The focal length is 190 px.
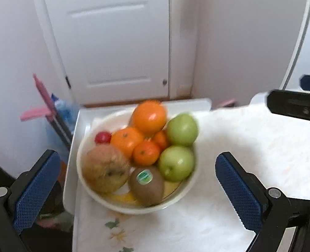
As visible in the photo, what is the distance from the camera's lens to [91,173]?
0.760 feet

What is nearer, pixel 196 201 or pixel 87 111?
pixel 196 201

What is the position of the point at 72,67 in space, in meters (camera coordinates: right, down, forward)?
(-0.559, -0.394, 1.160)

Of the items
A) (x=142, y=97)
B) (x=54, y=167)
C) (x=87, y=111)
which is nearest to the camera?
(x=54, y=167)

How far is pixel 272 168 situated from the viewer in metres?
0.299

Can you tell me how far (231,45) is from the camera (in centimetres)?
72.9

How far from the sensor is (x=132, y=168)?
294 mm

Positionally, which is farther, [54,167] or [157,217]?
[157,217]

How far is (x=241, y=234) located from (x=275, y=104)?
0.218m

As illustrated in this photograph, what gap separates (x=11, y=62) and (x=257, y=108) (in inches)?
37.28

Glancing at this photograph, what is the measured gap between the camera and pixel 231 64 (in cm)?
76.7

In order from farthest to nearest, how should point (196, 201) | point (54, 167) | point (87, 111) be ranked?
point (87, 111) → point (196, 201) → point (54, 167)

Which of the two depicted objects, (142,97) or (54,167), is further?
(142,97)

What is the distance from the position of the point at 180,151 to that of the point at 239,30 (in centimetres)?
62.3

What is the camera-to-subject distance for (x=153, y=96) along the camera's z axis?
1.480 meters

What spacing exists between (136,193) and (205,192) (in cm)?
11.1

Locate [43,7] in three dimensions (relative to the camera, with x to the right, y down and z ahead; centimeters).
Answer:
(-64.4, -66.8, 79.2)

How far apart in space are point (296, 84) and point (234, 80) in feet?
1.056

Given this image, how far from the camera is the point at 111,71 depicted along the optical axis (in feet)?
4.075

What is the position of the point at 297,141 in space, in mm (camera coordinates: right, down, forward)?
(315, 46, 332)

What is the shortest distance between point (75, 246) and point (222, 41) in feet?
3.076

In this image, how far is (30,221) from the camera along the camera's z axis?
68 millimetres

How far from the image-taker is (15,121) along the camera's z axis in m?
0.689
